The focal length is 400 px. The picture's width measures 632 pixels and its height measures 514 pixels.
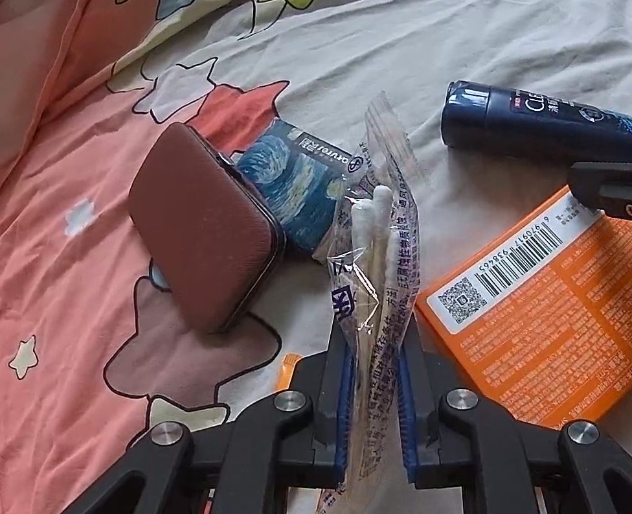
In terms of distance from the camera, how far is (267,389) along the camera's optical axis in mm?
157

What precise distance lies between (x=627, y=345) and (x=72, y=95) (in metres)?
0.405

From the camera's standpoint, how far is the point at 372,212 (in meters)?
0.102

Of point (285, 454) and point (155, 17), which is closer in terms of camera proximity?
point (285, 454)

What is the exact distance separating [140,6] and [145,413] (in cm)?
30.8

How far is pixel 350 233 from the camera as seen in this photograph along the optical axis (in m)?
0.103

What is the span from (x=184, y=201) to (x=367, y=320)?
0.116 meters

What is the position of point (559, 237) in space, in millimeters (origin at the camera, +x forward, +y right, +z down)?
(125, 88, -6)

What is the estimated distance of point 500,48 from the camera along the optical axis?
0.194 m

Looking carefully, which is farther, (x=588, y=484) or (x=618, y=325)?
(x=618, y=325)

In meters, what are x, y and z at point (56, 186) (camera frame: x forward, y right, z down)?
(0.240, -0.189, -0.045)

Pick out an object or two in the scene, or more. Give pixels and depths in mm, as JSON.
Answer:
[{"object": "brown textured rounded-rectangle case", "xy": [206, 225], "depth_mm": 167}]

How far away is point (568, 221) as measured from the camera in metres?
0.126

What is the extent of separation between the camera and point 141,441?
68 millimetres

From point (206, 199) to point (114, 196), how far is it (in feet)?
0.309

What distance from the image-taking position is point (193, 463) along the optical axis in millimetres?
69

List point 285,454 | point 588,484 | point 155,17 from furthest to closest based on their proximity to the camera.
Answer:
1. point 155,17
2. point 285,454
3. point 588,484

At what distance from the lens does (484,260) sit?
0.431 feet
